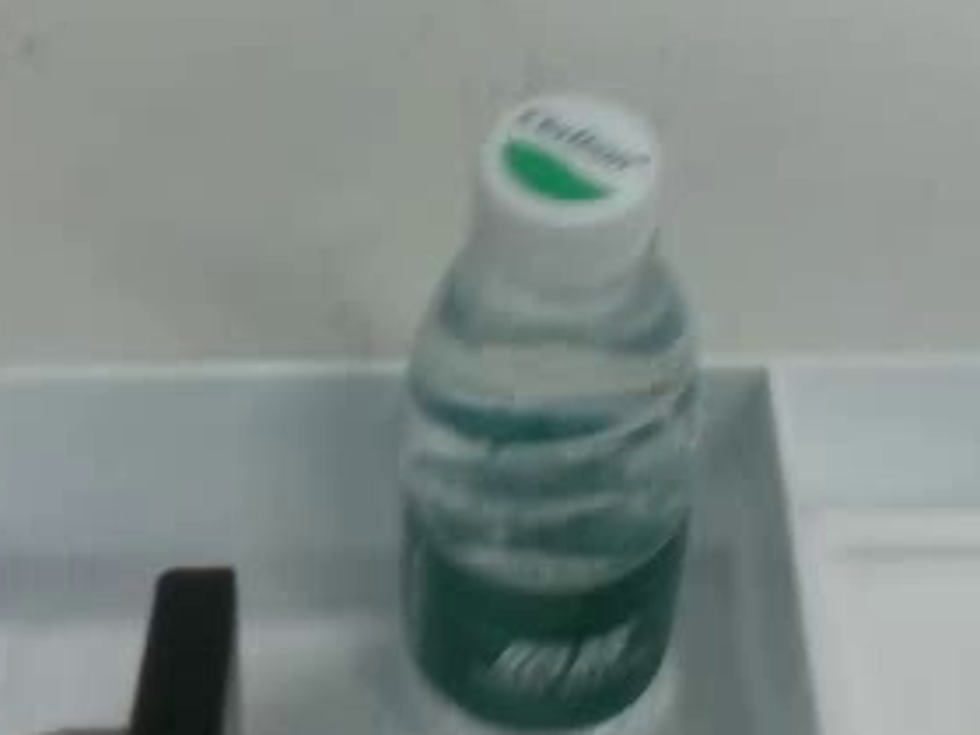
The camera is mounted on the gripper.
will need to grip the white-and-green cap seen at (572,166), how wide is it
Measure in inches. around 1.2 inches
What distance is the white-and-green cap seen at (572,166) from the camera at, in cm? around 36.4 centimeters
